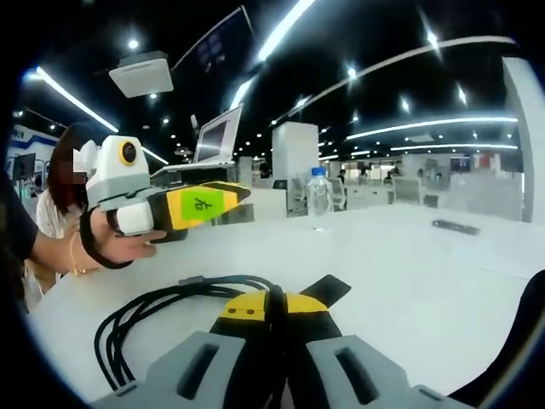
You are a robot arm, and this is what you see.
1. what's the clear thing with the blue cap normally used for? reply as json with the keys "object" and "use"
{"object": "plastic bottle", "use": "holding water or another drink"}
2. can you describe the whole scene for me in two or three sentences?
a wide-angle view looks across a white table in a big office-like room with a dark ceiling and bright strip lights. a clear bottle with a blue cap and a looped black cable are on the table, and grey, black and yellow gripper jaws poke in from the bottom. on the left, someone's hand is holding a white and yellow device with a green label, and a person with long hair is behind it.
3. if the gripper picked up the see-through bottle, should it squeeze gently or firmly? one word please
gently
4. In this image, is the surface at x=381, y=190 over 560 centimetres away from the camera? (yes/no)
No.
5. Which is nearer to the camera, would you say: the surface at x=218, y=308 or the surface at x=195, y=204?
The nearer one is the surface at x=195, y=204.
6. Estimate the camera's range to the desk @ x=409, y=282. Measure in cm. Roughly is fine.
Approximately 16 centimetres.
